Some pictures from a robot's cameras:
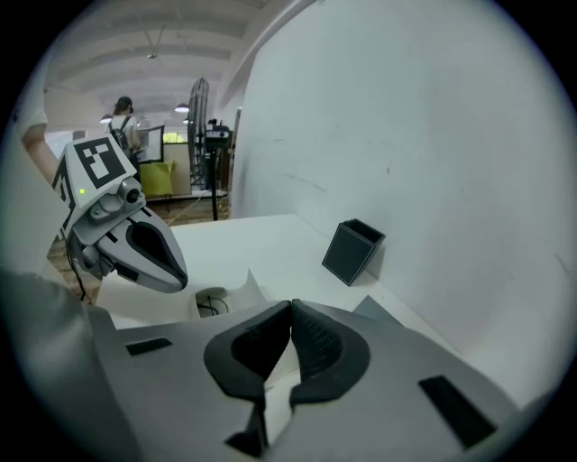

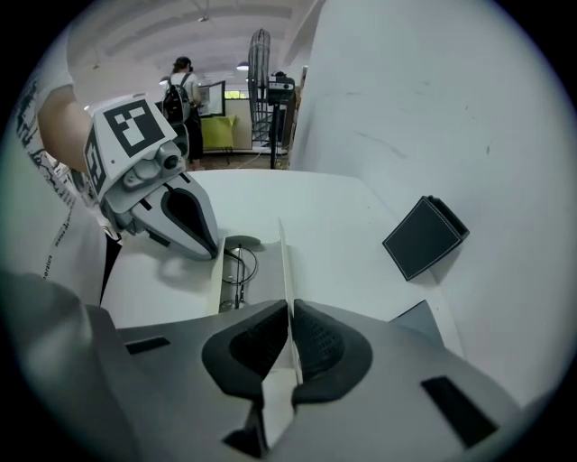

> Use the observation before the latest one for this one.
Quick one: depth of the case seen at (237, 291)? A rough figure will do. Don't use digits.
Twenty-three centimetres
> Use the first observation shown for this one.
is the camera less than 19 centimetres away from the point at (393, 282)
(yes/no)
No
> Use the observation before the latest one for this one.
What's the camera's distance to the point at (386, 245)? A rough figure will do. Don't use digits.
Thirty-one centimetres
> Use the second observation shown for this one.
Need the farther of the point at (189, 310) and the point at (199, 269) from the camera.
The point at (199, 269)
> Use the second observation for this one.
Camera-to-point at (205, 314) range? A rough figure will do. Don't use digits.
Thirteen centimetres
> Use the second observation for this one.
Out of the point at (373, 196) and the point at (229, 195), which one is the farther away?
The point at (373, 196)
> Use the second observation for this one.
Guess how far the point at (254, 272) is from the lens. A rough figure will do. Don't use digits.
Eighteen centimetres
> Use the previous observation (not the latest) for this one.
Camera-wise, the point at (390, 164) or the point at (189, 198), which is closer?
The point at (390, 164)
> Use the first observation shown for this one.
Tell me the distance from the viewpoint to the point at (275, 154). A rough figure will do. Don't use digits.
Sixty-eight centimetres
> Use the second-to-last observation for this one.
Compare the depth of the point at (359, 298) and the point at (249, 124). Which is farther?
The point at (249, 124)
